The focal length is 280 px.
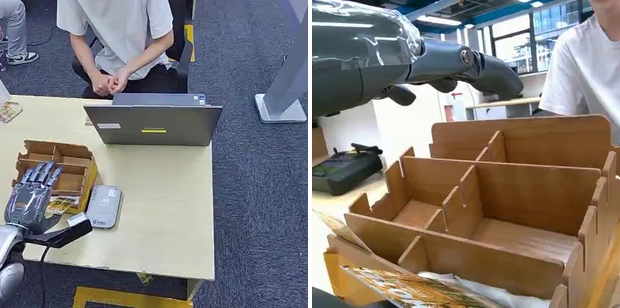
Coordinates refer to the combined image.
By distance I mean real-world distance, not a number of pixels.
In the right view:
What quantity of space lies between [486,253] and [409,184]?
0.173 m

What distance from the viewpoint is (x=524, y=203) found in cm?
24.7

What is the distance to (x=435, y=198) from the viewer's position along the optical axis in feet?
1.014

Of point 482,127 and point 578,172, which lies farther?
point 482,127

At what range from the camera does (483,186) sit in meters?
0.261

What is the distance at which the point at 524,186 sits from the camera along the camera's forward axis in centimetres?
24.0

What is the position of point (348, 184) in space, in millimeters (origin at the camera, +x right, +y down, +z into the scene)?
(-278, 73, 632)

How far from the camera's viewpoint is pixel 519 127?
280 mm

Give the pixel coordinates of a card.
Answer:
[412, 289]

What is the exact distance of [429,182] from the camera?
30.6 centimetres

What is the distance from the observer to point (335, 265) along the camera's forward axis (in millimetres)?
254

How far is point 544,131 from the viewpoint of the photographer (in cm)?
26.6

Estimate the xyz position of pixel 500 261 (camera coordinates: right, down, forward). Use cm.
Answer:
(2.1, 6.6, 16.9)

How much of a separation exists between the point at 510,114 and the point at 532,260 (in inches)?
108.57

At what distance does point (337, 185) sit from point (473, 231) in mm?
466
